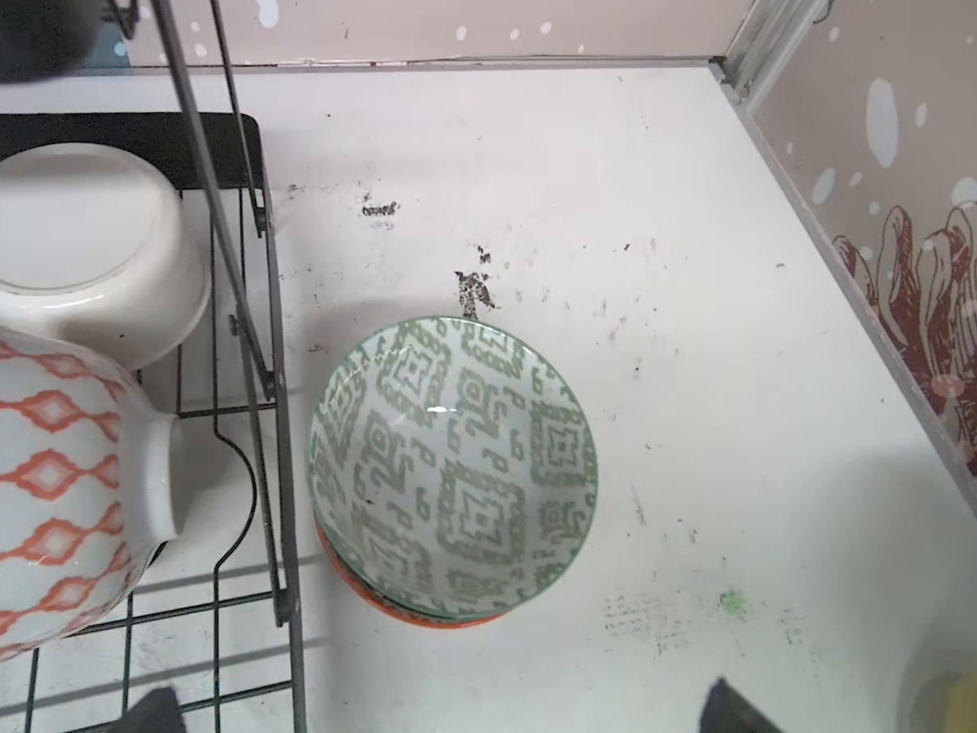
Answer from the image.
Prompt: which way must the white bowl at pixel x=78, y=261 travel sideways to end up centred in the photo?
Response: Right.

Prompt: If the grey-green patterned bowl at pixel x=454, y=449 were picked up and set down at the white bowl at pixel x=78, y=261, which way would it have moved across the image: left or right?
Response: Left.

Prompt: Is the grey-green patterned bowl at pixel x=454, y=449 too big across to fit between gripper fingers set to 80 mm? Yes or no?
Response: Yes.

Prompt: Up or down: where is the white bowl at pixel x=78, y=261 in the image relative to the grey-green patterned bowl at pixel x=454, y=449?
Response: Up.

